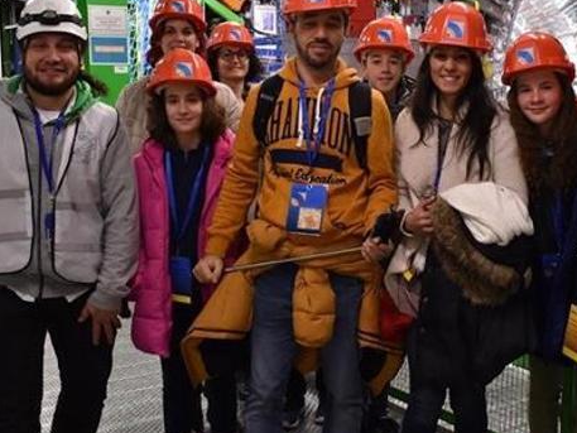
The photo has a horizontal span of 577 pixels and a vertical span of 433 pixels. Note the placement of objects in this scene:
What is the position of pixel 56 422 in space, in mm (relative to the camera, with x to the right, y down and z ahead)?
(-699, 626, 2627)

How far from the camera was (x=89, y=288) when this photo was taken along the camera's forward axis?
234 centimetres

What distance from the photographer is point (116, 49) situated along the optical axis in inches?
221

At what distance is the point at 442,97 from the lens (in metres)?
2.26

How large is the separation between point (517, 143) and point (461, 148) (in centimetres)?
15

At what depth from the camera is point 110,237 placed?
2.35m

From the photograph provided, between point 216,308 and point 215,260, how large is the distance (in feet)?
0.44

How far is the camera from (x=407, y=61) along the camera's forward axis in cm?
297

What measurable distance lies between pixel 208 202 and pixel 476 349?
89 cm

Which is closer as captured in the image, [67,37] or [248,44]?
[67,37]

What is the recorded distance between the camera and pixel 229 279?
2.35 metres

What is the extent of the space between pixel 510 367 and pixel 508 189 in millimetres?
1325

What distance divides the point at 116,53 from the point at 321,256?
3760 millimetres

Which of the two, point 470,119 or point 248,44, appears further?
point 248,44

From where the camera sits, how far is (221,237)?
238cm

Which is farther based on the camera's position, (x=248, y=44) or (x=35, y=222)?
(x=248, y=44)

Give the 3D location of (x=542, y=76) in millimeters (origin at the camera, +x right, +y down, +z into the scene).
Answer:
(675, -375, 2150)

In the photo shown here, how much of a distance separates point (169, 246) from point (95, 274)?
25 cm

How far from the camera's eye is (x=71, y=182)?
7.47 ft

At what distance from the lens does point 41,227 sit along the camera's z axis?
226 cm

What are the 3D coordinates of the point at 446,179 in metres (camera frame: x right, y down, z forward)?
(0.43, -0.10, 2.22)
